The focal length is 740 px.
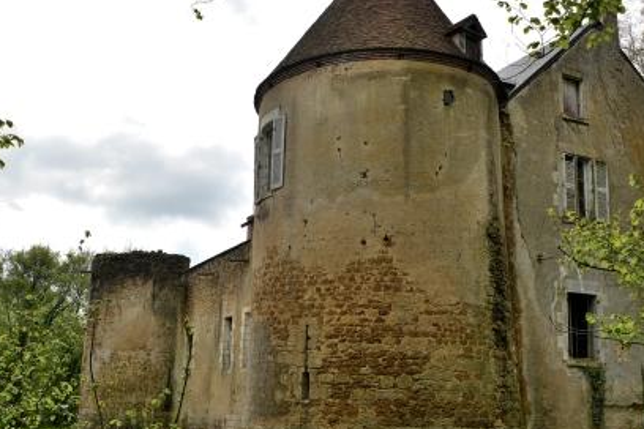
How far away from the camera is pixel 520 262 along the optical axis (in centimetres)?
1275

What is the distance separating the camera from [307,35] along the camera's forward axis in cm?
1285

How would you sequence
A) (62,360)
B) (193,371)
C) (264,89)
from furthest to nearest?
1. (193,371)
2. (264,89)
3. (62,360)

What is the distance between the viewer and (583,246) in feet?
31.4

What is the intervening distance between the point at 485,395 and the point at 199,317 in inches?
456

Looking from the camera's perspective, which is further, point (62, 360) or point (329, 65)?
point (329, 65)

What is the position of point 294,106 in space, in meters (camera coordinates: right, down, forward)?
(-0.45, -1.76, 11.97)

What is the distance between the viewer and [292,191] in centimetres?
1160

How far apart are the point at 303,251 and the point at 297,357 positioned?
1.57 meters

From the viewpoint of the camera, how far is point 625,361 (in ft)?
45.1

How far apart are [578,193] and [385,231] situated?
522 cm

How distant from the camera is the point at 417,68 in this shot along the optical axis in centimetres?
1141

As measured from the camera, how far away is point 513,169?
516 inches

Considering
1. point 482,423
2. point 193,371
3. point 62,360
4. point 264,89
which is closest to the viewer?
point 62,360

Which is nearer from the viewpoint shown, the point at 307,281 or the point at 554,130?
the point at 307,281

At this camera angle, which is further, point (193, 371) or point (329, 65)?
point (193, 371)

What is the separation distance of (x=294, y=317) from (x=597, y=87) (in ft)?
27.2

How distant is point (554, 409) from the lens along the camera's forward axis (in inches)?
492

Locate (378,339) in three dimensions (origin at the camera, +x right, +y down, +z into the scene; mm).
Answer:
(788, 1760, 10371)

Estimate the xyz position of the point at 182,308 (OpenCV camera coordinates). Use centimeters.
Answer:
(-415, 279, 2200)

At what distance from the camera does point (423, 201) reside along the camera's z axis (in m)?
11.0

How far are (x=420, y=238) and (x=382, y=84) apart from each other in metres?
2.46

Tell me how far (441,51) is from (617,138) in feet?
17.7
